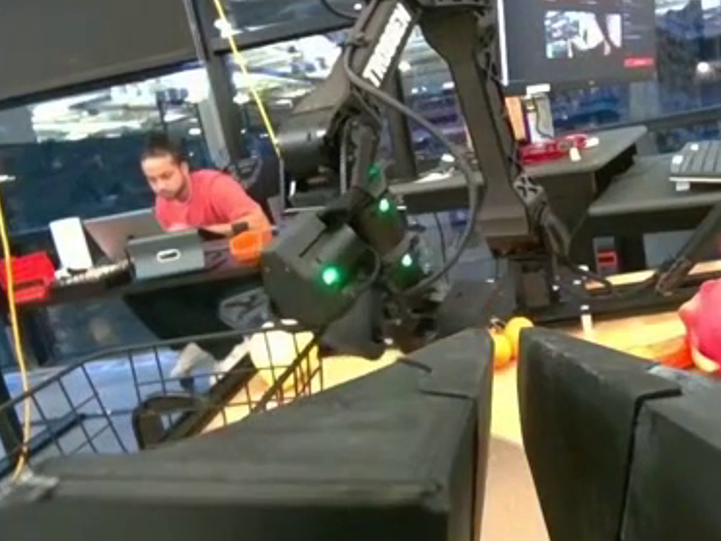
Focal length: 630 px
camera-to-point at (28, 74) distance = 346 centimeters.
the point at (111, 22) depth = 333 centimeters.
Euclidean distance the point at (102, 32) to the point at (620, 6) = 288 centimeters.
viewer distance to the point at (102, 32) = 335 centimeters.
